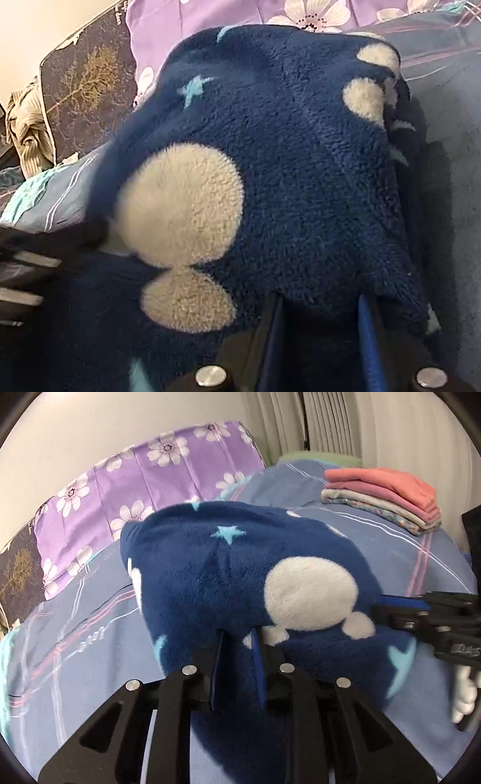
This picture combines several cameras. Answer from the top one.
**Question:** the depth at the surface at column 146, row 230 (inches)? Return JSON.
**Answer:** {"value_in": 5.5}

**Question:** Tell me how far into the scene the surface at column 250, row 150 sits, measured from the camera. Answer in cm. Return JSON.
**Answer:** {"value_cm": 12.8}

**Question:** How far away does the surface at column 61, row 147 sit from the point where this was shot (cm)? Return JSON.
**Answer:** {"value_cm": 144.5}

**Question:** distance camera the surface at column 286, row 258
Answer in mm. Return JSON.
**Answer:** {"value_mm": 107}

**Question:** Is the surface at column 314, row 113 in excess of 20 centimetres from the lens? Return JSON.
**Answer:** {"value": false}

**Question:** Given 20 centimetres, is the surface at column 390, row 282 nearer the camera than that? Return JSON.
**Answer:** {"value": true}

